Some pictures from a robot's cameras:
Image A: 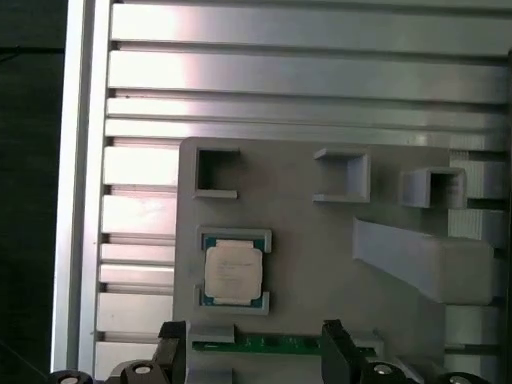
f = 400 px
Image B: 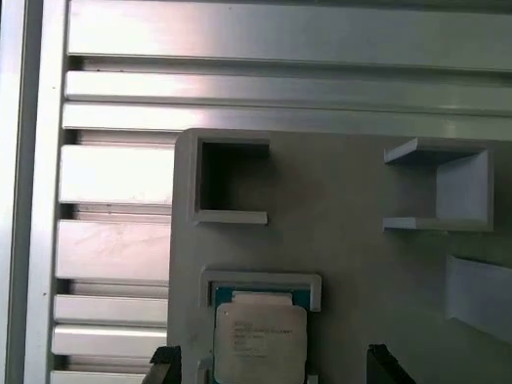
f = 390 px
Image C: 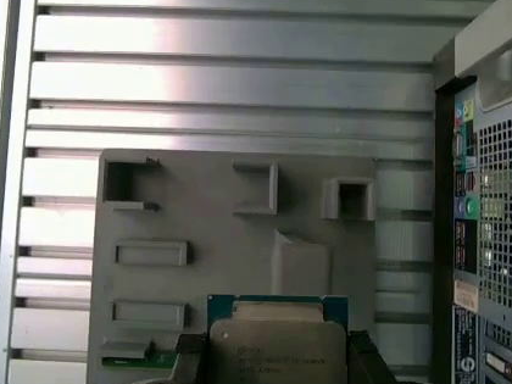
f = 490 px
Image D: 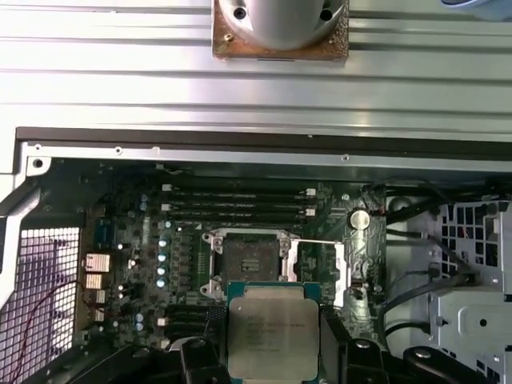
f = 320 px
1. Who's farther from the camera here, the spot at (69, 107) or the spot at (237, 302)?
The spot at (69, 107)
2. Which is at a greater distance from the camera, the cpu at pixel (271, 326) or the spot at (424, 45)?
The spot at (424, 45)
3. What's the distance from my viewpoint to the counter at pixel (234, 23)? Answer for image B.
Approximately 21.1 centimetres
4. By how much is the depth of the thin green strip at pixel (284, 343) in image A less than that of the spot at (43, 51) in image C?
8.4 centimetres
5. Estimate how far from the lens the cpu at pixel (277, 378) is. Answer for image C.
Approximately 15.3 centimetres
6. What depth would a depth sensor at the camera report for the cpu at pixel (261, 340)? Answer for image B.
Approximately 17.9 centimetres
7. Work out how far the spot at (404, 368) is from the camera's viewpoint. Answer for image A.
Approximately 31.2 centimetres
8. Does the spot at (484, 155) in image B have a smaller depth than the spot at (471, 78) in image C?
Yes
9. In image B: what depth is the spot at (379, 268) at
Approximately 19.7 centimetres
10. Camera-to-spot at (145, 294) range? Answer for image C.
Approximately 37.6 centimetres
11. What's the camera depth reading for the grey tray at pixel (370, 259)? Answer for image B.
Approximately 19.8 centimetres
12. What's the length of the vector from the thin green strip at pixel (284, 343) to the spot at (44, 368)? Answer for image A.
Approximately 111.6 centimetres
